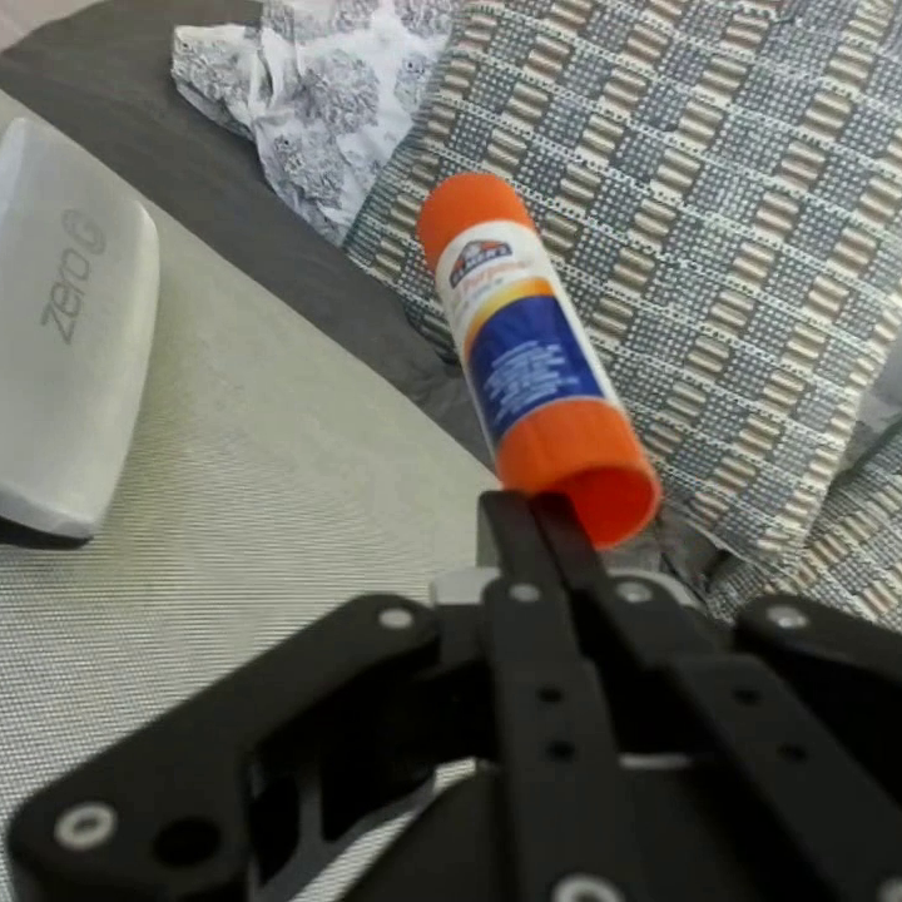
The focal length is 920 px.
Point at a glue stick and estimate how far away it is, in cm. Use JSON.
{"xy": [523, 338], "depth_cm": 18.7}
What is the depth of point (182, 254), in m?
0.367
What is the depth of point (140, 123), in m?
0.793
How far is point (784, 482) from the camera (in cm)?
74.0
